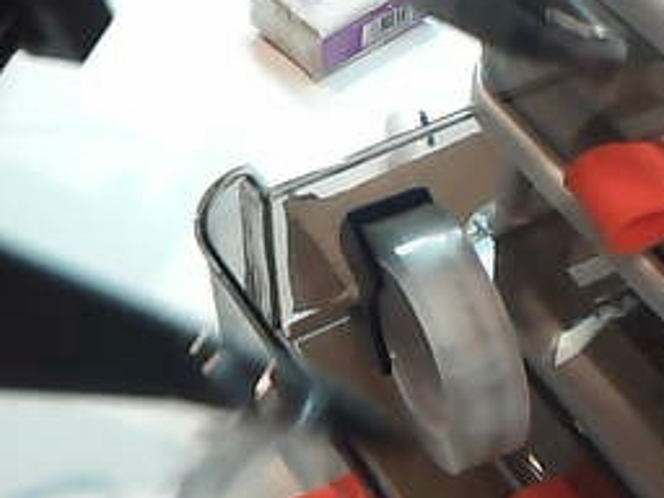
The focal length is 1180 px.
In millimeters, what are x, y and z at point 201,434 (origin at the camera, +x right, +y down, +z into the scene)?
(-44, 63, 409)

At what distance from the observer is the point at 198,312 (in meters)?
0.446

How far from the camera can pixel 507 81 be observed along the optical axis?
0.214m

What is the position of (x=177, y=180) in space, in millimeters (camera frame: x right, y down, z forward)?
(-64, -29, 495)

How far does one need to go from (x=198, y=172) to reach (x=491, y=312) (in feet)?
1.000

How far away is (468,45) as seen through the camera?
0.553 m

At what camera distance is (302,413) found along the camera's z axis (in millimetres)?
233

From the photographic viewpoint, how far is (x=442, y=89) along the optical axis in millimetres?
532

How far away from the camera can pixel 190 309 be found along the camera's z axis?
1.468 ft

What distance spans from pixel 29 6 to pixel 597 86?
0.305 feet

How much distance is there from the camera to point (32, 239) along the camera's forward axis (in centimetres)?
47.3

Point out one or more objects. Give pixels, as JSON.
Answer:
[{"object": "transparent tape", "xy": [452, 333]}]

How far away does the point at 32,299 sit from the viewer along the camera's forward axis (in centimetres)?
17.1
